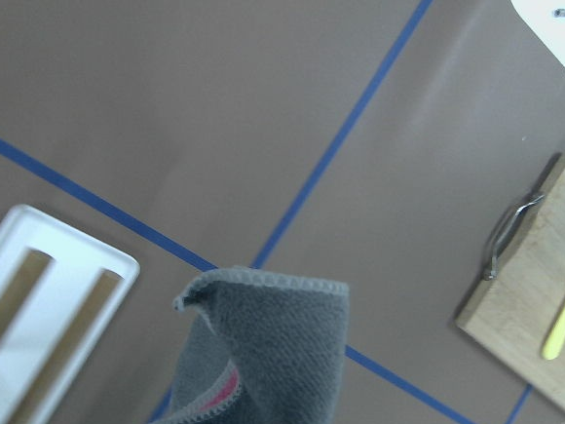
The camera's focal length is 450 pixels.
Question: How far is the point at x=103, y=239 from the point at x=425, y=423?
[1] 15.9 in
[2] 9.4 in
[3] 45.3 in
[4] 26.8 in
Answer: 1

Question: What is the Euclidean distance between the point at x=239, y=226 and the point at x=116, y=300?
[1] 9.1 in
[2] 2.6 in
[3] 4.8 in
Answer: 3

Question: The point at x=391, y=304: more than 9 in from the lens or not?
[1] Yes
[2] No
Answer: 1

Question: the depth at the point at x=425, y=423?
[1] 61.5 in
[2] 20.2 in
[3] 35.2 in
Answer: 2

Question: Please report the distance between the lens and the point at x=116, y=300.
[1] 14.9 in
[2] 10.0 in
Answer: 1

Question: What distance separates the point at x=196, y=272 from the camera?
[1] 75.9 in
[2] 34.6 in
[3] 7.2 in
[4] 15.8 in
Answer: 4

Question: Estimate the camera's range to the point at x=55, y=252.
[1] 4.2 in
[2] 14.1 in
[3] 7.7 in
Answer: 2

